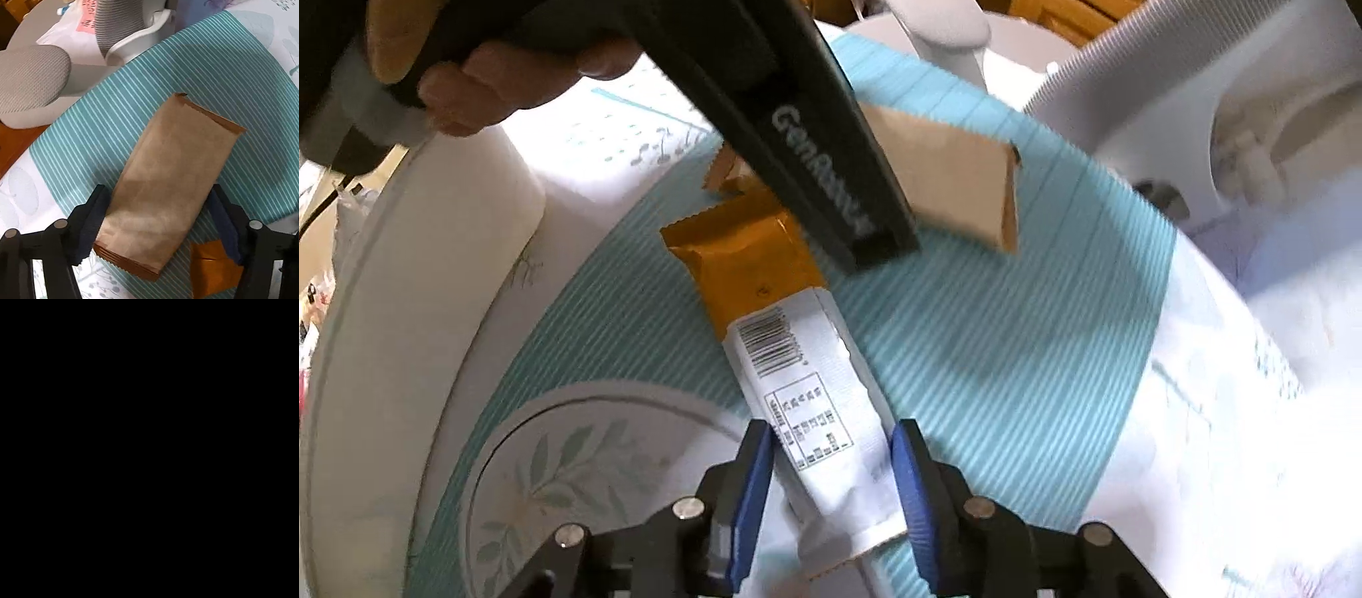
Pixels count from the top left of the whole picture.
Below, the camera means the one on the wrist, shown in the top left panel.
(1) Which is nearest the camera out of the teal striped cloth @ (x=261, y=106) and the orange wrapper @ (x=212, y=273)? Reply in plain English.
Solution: In the depth comparison of the teal striped cloth @ (x=261, y=106) and the orange wrapper @ (x=212, y=273), the closer one is the orange wrapper.
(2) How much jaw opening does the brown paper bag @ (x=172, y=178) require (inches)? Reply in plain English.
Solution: Edge to edge, the brown paper bag @ (x=172, y=178) spans 2.1 in.
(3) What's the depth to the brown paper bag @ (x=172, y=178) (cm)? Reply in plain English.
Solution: The depth of the brown paper bag @ (x=172, y=178) is 10.5 cm.
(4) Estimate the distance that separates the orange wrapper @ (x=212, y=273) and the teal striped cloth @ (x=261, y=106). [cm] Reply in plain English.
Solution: The estimated distance from the teal striped cloth @ (x=261, y=106) to the orange wrapper @ (x=212, y=273) is 12.0 cm.
